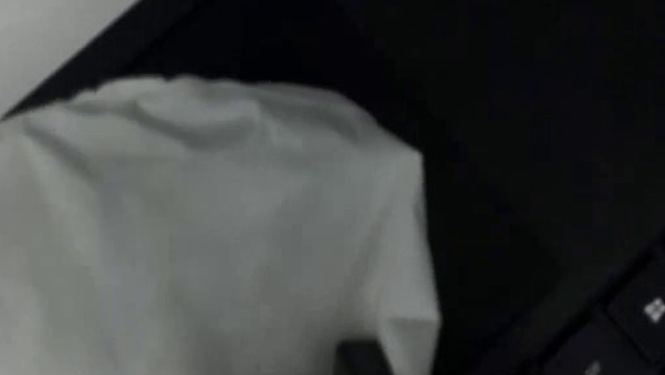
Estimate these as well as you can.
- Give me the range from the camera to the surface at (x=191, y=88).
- 17.2 cm.
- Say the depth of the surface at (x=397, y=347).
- 16.3 cm.
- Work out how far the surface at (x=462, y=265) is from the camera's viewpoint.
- 20.2 cm.
